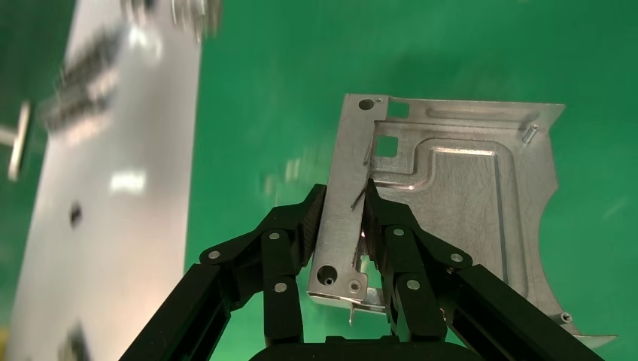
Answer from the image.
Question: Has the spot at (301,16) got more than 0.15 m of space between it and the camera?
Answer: yes

